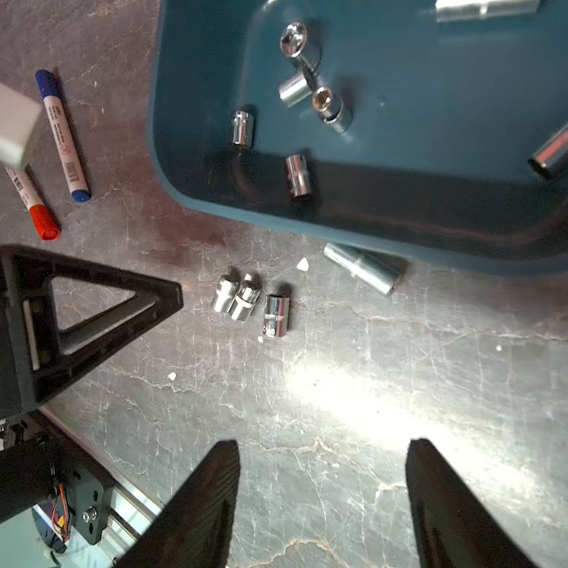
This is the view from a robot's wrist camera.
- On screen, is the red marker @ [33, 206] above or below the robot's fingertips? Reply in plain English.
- In the image, the red marker @ [33, 206] is above the robot's fingertips.
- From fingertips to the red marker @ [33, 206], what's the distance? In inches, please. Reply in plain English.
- Straight-line range from the fingertips to the red marker @ [33, 206]: 16.6 inches.
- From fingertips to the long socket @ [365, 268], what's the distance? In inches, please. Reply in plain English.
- Straight-line range from the fingertips to the long socket @ [365, 268]: 4.4 inches.
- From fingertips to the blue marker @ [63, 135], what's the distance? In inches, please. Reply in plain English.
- Straight-line range from the fingertips to the blue marker @ [63, 135]: 15.6 inches.
